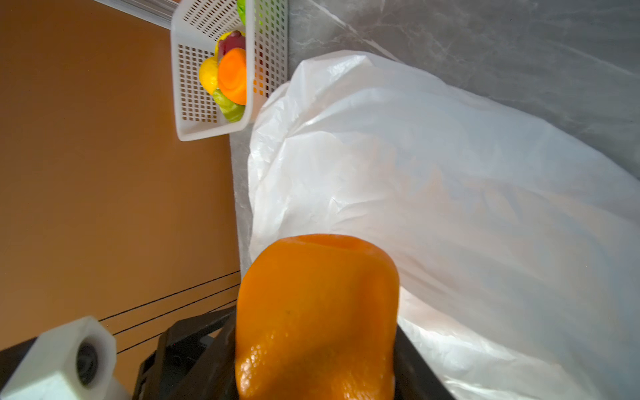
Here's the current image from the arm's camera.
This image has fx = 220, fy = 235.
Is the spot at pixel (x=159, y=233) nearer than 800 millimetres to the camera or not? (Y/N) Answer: Y.
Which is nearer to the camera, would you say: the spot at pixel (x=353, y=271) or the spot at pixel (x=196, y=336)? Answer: The spot at pixel (x=353, y=271).
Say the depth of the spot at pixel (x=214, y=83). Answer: Approx. 482 millimetres.
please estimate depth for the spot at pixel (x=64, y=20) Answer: Approx. 424 millimetres.
